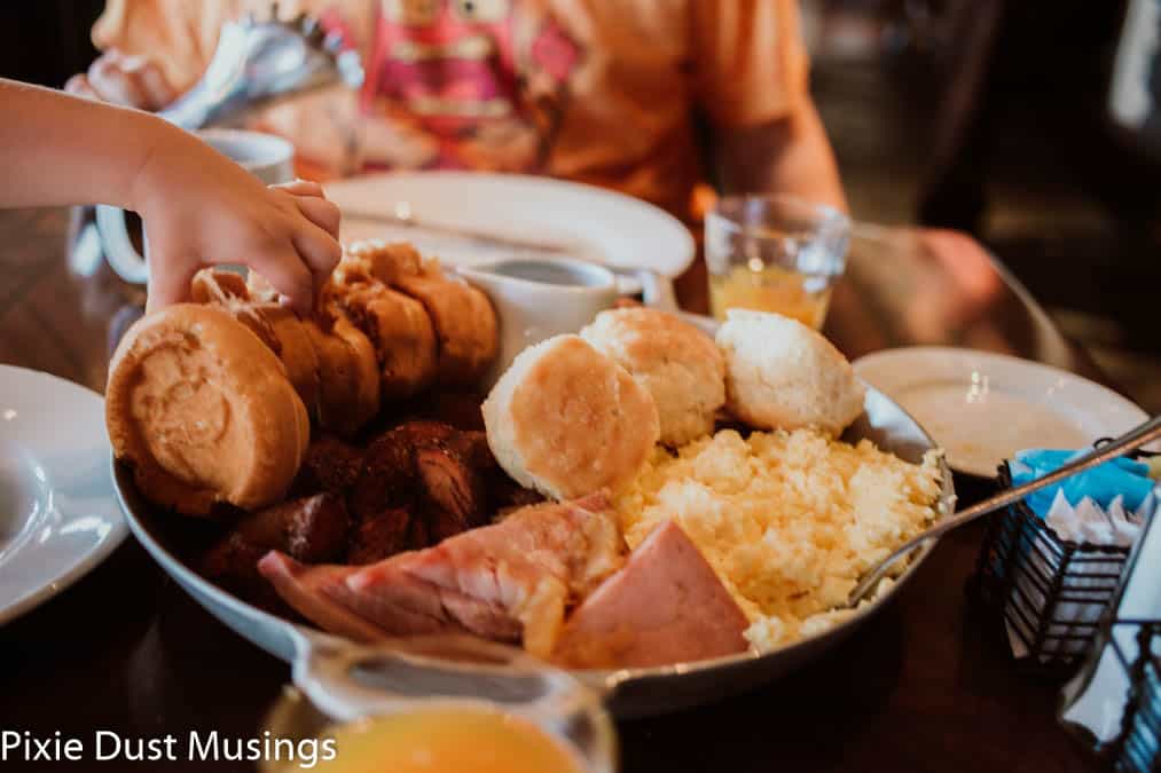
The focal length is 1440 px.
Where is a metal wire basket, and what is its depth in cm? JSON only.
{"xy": [1045, 586], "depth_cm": 53.1}
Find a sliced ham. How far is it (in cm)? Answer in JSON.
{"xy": [468, 578], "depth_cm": 49.3}
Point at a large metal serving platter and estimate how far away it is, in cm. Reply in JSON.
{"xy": [608, 684], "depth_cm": 45.5}
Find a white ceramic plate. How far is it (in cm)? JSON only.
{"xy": [515, 218], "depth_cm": 93.8}
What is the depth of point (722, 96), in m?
1.116
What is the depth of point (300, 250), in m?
0.564
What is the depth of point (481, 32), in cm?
102.2
